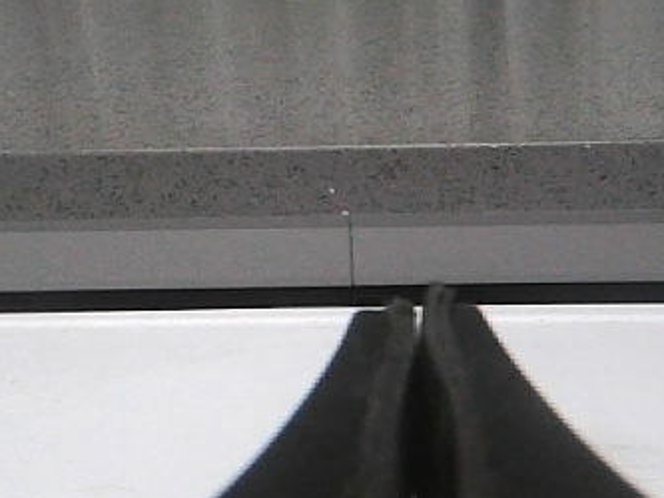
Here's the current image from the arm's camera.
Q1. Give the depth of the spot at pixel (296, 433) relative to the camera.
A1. 3.5 inches

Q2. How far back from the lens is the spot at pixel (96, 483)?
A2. 17.4 inches

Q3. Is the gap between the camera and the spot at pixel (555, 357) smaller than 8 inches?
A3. nope

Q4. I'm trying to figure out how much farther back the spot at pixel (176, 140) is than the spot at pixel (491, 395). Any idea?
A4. 17.6 inches

